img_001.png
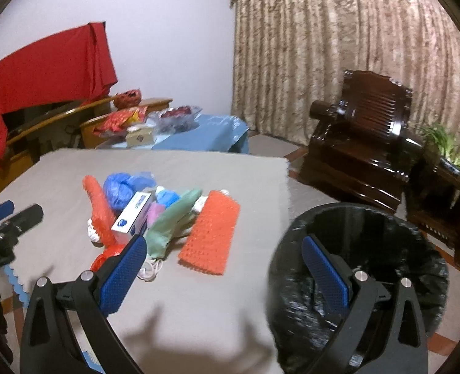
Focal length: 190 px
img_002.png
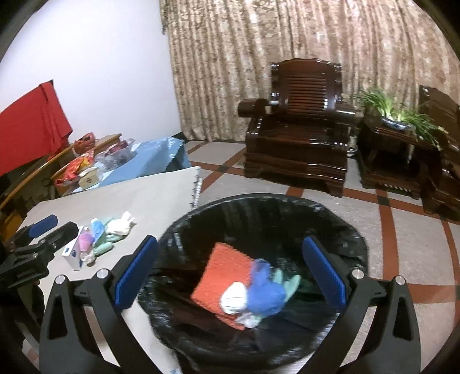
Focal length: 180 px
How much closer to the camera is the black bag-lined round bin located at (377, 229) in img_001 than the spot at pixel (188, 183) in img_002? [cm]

24.1 cm

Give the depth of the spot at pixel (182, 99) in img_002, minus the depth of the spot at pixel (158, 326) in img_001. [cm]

215.6 cm

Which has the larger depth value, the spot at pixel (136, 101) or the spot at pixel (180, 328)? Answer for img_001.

the spot at pixel (136, 101)

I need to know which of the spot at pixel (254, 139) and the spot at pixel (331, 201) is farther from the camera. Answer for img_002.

the spot at pixel (254, 139)

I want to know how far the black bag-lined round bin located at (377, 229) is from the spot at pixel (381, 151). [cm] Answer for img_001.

130.5 cm

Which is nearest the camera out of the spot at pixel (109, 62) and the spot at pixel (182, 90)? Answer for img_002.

the spot at pixel (109, 62)

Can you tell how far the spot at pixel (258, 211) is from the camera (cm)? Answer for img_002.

37.1 cm

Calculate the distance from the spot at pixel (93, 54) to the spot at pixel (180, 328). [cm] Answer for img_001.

163.4 cm

